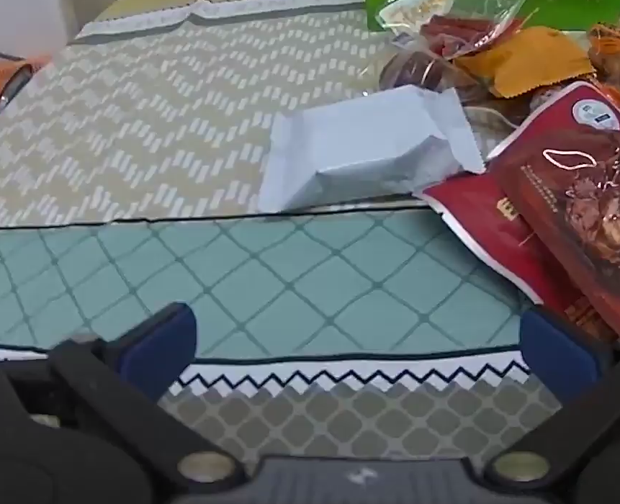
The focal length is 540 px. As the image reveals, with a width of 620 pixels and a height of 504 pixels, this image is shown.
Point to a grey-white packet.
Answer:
(371, 155)

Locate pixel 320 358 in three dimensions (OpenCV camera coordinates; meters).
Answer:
(0.004, 0.039, 0.196)

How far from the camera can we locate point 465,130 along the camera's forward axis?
0.799ft

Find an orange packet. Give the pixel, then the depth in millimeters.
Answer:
[537, 61], 255 millimeters

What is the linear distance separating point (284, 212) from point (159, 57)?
24.1 cm

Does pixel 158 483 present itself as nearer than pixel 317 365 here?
Yes

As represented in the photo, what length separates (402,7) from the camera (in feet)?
1.16

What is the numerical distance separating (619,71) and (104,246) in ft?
0.96

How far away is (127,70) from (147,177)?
0.550 feet

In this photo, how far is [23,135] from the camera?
14.02 inches

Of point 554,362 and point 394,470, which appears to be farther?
point 554,362

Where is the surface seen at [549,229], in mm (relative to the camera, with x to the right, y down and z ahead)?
(90, -7, 190)

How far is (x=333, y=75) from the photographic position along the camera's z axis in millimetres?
351

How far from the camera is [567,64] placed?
25.7 centimetres

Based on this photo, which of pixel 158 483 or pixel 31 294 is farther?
pixel 31 294

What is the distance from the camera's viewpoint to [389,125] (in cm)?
24.4

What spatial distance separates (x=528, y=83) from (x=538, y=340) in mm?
183

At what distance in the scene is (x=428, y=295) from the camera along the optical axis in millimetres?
210

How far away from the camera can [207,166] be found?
293 mm
